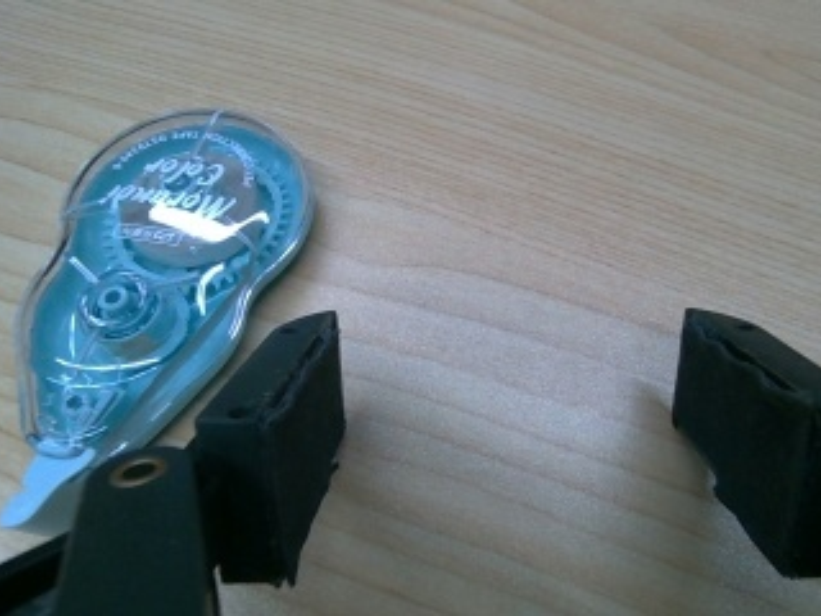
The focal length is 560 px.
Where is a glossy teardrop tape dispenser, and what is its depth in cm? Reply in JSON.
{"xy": [188, 211], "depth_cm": 11.7}
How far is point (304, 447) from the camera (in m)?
0.073
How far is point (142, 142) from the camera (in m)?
0.127
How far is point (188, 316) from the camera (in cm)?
11.0
